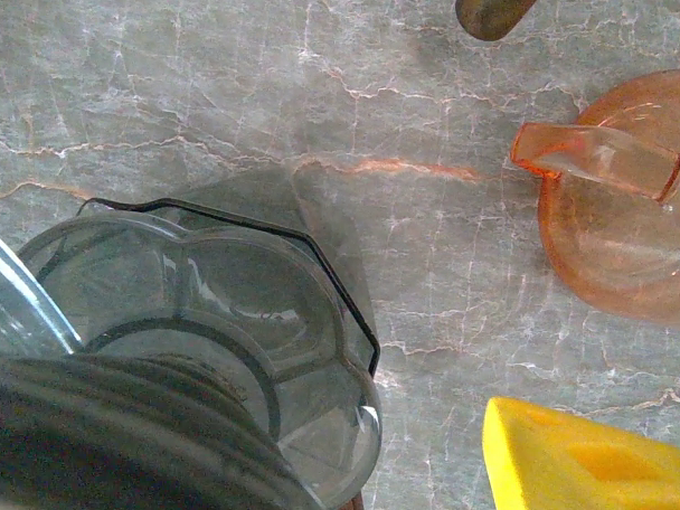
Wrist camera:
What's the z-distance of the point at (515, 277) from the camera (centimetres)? 20.2 cm.
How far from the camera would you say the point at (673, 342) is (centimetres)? 21.3 cm.
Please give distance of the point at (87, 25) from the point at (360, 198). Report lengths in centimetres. 12.8 cm.
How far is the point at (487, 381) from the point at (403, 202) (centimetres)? 9.9 cm.
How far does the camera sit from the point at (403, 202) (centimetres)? 19.2 cm.
